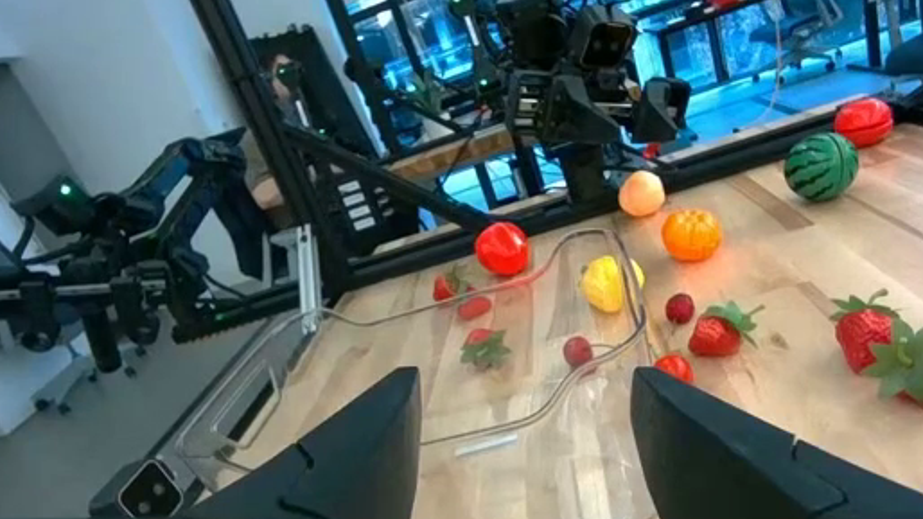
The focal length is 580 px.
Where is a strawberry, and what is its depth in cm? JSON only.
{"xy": [726, 324], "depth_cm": 38.8}
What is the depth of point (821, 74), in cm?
319.4
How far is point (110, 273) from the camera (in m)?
0.672
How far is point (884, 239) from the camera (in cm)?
45.3
